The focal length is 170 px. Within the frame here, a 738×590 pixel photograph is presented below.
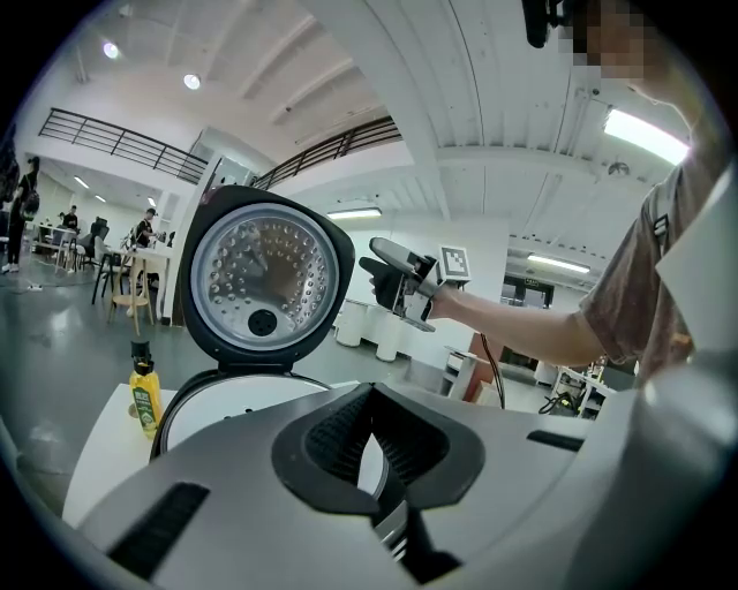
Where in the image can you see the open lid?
(264,277)

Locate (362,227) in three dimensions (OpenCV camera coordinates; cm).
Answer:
(-11.3, -146.9, 343.7)

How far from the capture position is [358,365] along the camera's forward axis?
6.898 ft

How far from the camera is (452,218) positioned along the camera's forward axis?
2567 mm

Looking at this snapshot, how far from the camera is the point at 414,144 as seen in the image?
130.4cm

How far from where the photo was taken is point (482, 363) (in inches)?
79.38

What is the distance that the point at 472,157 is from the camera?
1310 millimetres

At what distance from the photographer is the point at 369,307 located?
3076 mm

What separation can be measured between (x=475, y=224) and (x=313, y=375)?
3065 millimetres

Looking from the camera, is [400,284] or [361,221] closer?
[400,284]

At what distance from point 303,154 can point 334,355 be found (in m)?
4.219

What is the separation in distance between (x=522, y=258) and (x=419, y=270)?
4.583 m

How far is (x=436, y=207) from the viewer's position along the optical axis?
2668mm

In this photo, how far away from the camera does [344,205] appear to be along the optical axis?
10.833 feet

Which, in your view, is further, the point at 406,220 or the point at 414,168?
the point at 406,220

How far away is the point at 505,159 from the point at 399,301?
2028 millimetres

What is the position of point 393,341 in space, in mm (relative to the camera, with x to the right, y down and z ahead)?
(373, 630, 2480)

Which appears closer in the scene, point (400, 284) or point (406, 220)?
point (400, 284)
